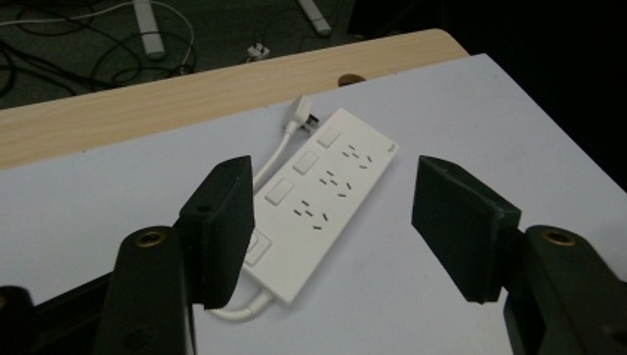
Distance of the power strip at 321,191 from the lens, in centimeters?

Estimated at 31.8 cm.

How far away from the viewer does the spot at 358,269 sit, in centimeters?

30.8 cm, roughly.

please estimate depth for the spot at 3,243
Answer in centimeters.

I'd estimate 26.9 cm.

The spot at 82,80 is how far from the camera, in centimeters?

112.9 cm, roughly.

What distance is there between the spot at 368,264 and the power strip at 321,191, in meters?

approx 0.084 m

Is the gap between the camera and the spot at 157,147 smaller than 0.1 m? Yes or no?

no

